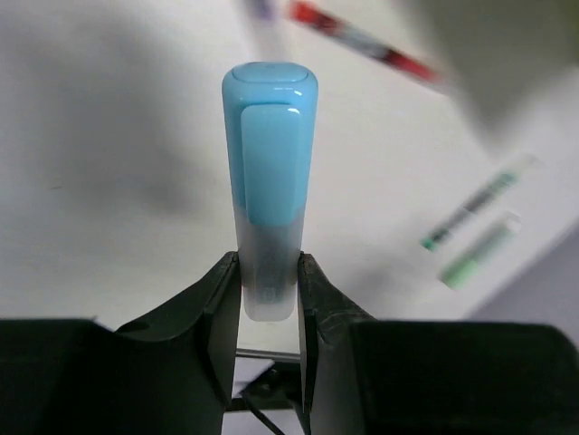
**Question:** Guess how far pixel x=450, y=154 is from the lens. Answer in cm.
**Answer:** 31.1 cm

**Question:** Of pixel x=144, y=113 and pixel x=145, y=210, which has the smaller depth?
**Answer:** pixel x=144, y=113

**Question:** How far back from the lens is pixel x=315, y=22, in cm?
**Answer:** 18.8 cm

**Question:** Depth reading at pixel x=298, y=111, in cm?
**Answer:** 8.6 cm

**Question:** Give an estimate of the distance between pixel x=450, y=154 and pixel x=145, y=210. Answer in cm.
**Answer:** 25.6 cm

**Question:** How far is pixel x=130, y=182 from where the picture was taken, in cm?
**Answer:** 21.1 cm

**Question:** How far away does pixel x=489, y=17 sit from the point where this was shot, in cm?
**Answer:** 23.6 cm

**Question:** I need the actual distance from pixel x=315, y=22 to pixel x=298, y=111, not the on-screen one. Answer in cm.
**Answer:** 13.0 cm

